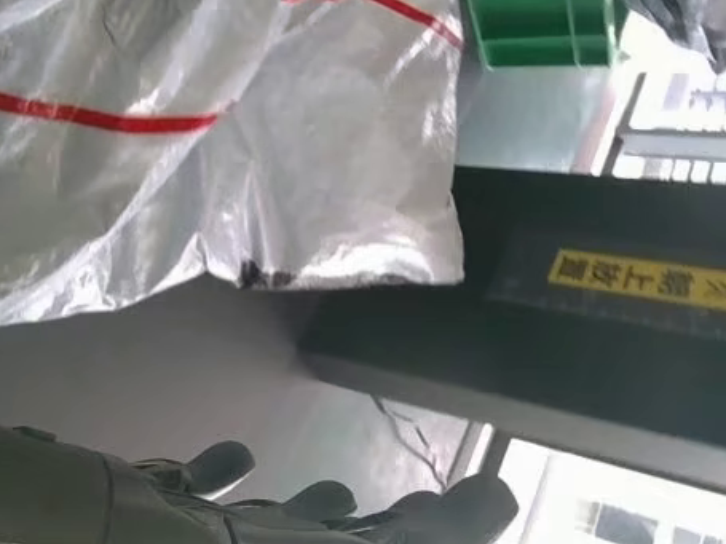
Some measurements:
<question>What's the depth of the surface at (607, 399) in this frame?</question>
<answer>roughly 0.215 m</answer>
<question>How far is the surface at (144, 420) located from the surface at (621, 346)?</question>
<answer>roughly 0.158 m</answer>
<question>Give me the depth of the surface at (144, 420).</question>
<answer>roughly 0.227 m</answer>
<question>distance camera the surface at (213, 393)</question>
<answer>roughly 0.252 m</answer>
